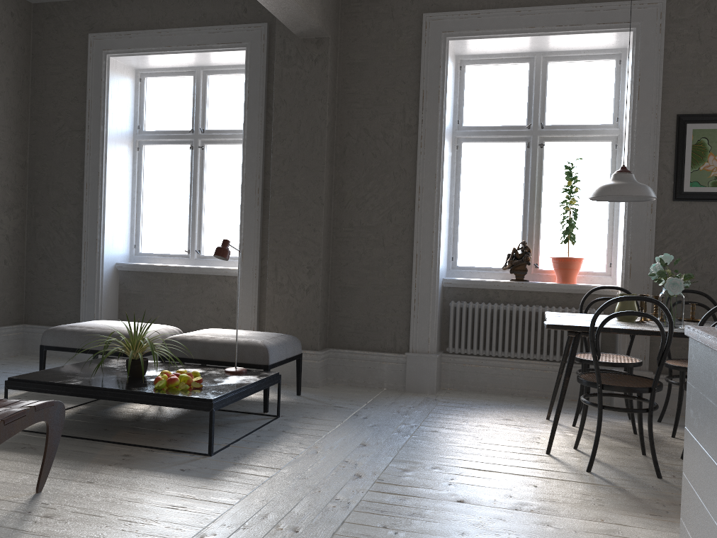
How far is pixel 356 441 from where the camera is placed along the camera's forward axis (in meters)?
3.58

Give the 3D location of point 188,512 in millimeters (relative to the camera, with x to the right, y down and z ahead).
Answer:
(-682, 978, 2554)

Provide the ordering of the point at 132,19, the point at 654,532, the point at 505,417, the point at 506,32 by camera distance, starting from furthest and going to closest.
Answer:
the point at 132,19 > the point at 506,32 > the point at 505,417 > the point at 654,532

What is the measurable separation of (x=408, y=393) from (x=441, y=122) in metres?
2.13

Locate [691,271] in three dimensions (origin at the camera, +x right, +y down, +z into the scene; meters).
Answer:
(2.37, 0.02, 4.38)

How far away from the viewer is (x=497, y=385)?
16.4 feet

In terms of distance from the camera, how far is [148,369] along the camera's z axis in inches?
157

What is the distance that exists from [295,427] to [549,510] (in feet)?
5.55

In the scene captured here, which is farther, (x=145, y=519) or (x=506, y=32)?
(x=506, y=32)

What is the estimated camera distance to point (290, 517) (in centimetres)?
253

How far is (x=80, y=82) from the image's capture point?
5.87 metres

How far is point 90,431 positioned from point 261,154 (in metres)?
2.61

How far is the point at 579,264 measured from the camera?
478cm

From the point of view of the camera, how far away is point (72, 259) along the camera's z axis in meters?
5.91

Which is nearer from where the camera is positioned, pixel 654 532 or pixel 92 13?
pixel 654 532

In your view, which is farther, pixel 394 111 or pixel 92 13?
pixel 92 13

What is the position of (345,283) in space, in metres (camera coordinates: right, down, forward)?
(-0.11, 0.12, 5.14)

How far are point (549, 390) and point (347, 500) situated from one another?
2.65m

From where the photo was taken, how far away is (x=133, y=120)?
612 centimetres

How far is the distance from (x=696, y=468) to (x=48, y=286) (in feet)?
18.6

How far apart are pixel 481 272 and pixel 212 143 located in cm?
277

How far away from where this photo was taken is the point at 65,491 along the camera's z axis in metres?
2.74

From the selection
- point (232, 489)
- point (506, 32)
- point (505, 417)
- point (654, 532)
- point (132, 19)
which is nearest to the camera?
point (654, 532)
